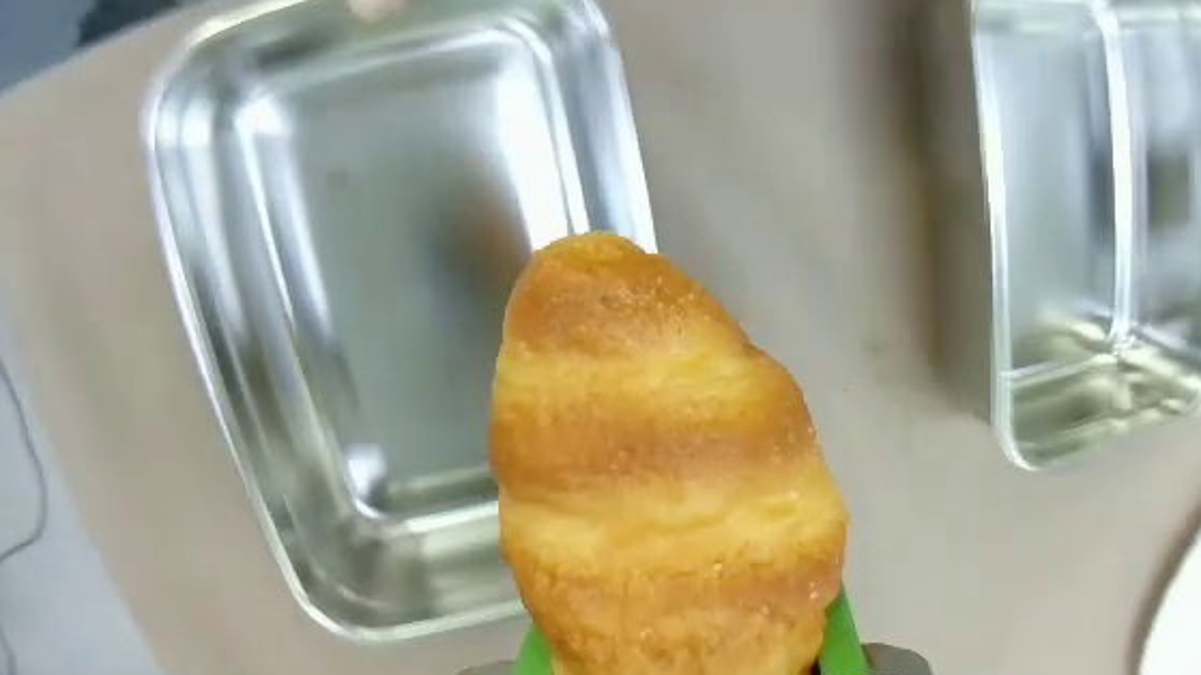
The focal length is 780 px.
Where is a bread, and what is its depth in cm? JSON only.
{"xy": [664, 542], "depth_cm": 10.6}
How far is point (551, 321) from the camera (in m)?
0.11
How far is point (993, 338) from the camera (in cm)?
23.9
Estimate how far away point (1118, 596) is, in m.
0.38
